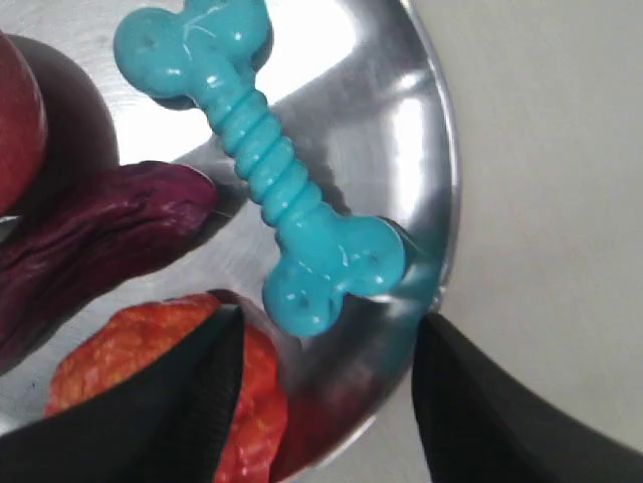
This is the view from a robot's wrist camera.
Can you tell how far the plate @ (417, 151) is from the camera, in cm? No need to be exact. ~20 centimetres
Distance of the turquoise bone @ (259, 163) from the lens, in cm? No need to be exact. ~18 centimetres
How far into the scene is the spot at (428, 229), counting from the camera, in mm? ~199 millimetres
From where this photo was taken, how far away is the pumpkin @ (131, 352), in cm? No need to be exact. ~15 centimetres
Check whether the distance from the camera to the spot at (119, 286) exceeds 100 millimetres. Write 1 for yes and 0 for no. 1
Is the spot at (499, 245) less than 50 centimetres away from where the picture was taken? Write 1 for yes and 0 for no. 1
